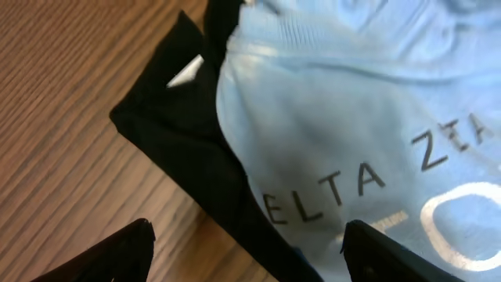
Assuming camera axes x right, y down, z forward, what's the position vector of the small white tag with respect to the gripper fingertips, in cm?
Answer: -3.7, -7.5, 5.5
